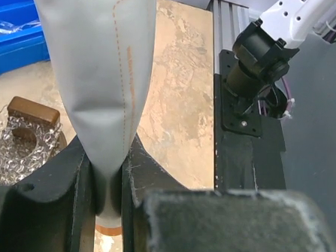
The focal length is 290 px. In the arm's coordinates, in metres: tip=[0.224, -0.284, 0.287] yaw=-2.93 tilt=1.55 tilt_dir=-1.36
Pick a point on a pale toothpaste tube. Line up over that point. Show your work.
Pale toothpaste tube: at (93, 35)
Going straight down, the gripper lands at: (86, 248)
Error right in the picture ~ -0.013 m (as if seen from straight overhead; perspective puts the point's pixel right of the landing spot)
Error up in the picture ~ -0.029 m (as if seen from straight overhead; perspective puts the point's pixel above the landing spot)
Picture right, in the arm's axes = (cos(yaw), sin(yaw)) = (cos(-2.93), sin(-2.93)) = (-0.978, -0.210)
Picture up, in the arm's axes = (-sin(yaw), cos(yaw)) = (0.210, -0.978)
Move = error right * picture right + error up * picture up = -0.013 * (-0.978, -0.210) + (-0.029) * (0.210, -0.978) = (0.007, 0.031) m
Goal = tip + move = (0.224, -0.284) + (0.007, 0.031) = (0.231, -0.253) m
Distance to move = sqrt(0.007**2 + 0.031**2) = 0.032 m
Lined up already (within 0.02 m)? 0.032 >= 0.02, so no
